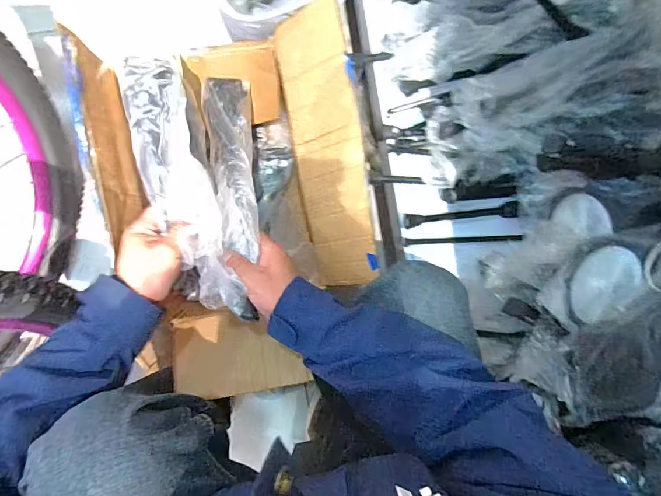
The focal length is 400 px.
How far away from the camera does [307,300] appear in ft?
1.456

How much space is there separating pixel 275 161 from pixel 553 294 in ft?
1.624

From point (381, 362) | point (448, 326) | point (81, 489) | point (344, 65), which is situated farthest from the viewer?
point (344, 65)

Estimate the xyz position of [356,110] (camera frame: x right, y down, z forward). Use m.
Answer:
(0.033, -0.180, 0.531)

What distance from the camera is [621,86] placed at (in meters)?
0.541

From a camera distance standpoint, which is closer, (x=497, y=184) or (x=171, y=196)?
(x=171, y=196)

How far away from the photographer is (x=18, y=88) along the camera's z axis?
0.536m

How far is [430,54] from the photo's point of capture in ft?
1.902

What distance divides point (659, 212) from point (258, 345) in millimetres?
596

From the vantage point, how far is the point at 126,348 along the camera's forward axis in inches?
15.81

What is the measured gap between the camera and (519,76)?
0.504 metres

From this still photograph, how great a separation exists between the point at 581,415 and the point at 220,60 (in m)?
0.702

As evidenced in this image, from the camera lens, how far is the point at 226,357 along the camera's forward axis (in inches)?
22.11

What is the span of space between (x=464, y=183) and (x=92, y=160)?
0.495 meters

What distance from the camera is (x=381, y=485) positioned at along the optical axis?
266mm

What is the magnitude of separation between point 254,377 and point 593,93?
1.936 ft

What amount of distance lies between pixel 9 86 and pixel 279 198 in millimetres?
428

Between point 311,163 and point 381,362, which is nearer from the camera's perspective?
point 381,362

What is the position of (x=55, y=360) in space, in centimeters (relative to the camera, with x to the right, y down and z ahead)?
(-26.2, 10.7, 36.7)

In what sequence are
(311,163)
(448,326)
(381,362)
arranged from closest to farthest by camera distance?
(381,362) < (448,326) < (311,163)

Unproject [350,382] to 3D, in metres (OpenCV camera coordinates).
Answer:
(0.021, 0.141, 0.423)

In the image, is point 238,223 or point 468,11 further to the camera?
point 468,11

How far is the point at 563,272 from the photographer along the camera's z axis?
1.764 feet
